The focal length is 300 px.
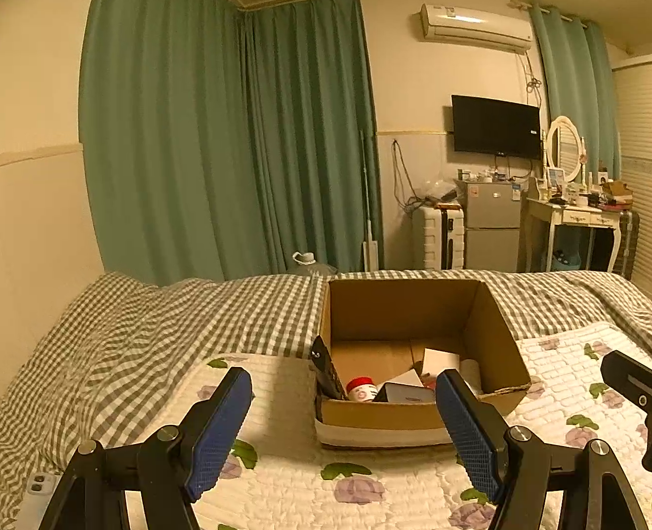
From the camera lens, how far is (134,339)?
406mm

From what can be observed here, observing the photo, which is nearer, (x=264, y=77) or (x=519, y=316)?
(x=519, y=316)

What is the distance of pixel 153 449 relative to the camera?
0.062 metres

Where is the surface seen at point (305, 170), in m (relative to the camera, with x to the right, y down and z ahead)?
(-0.166, -0.732, 2.278)

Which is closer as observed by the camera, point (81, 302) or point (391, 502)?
point (391, 502)

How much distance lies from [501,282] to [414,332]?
281 millimetres

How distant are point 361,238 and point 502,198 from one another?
111.8cm

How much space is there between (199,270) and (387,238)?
4.695 feet

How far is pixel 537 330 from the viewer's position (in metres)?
0.424

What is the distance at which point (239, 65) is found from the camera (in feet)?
6.311

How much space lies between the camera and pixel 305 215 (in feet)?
7.845

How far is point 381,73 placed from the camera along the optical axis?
1.943 metres

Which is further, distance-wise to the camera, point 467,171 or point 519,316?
point 467,171

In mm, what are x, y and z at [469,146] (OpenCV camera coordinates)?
(1025, -888, 1923)

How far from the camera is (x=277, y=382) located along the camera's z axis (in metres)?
0.381

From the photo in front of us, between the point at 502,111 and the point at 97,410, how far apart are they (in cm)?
254.8

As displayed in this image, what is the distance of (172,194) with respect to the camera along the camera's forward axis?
127.1 cm

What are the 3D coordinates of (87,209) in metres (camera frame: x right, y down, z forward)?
(-0.745, -0.192, 0.722)

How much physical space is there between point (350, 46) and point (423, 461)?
2538mm

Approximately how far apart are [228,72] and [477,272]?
206.4 centimetres

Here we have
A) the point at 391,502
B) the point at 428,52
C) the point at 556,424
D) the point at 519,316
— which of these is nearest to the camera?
the point at 391,502

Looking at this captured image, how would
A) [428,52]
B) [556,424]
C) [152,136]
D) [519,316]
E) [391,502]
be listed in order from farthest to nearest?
[428,52] > [152,136] > [519,316] > [556,424] > [391,502]

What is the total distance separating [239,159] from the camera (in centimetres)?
201.9
